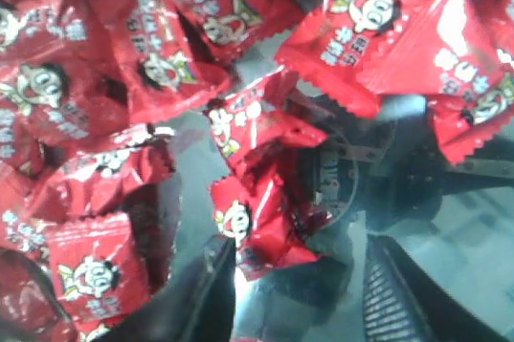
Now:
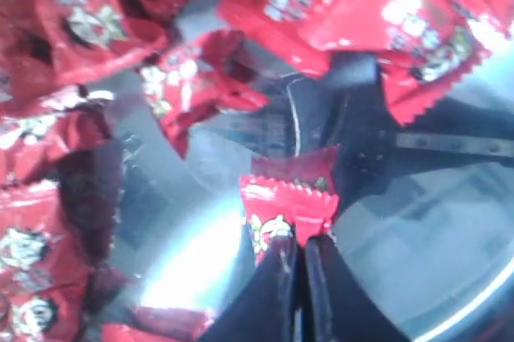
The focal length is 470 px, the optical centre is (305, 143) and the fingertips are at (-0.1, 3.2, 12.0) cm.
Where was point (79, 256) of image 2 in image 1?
[143, 285]
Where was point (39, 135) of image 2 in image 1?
[114, 168]
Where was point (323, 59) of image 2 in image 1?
[375, 101]
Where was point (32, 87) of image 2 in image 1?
[106, 125]
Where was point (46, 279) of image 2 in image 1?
[114, 307]
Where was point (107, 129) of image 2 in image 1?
[171, 163]
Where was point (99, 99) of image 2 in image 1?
[162, 135]
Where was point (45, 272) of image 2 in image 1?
[114, 300]
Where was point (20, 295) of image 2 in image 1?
[89, 322]
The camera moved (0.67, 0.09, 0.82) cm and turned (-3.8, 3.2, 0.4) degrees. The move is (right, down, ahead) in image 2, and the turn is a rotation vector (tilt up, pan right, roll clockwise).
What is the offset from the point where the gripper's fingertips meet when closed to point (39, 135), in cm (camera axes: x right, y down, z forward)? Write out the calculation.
Match in image 1: (114, 168)
Lens distortion: small
Corrected for the turn = (114, 168) rotated by (3.8, -3.2, -0.4) degrees = (83, 138)
Parallax in x = 83 - 39 = 44 px
Pixels from centre = 83 - 305 = -222 px
Depth = (focal length * move right - pixels from centre * move ahead) / parallax = (470 * 0.67 - (-222) * 0.82) / 44 = (314.9 - (-182.04)) / 44 = 496.94 / 44 = 11.3 cm
Right of the camera = (x - centre x) * depth / focal length = (39 - 305) * 11.3 / 470 = -6.4 cm
Down from the camera = (y - centre y) * depth / focal length = (135 - 143) * 11.3 / 470 = -0.2 cm
Offset = (right, down, depth) - fingertips = (-6.4, -0.2, 11.3) - (-0.1, 3.2, 12.0) = (-6.3, -3.4, -0.7) cm
Would the fingertips close on that exact spot? no
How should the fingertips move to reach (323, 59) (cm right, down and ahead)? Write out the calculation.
Match in image 1: (375, 101)
Lens distortion: small
Corrected for the turn = (375, 101) rotated by (3.8, -3.2, -0.4) degrees = (348, 69)
Parallax in x = 348 - 323 = 25 px
Pixels from centre = 348 - 305 = 43 px
Depth = (focal length * move right - pixels from centre * move ahead) / parallax = (470 * 0.67 - 43 * 0.82) / 25 = (314.9 - 35.26) / 25 = 279.64 / 25 = 11.2 cm
Right of the camera = (x - centre x) * depth / focal length = (323 - 305) * 11.2 / 470 = 0.4 cm
Down from the camera = (y - centre y) * depth / focal length = (59 - 143) * 11.2 / 470 = -2.0 cm
Offset = (right, down, depth) - fingertips = (0.4, -2.0, 11.2) - (-0.1, 3.2, 12.0) = (0.5, -5.2, -0.8) cm
Would the fingertips close on that exact spot? no
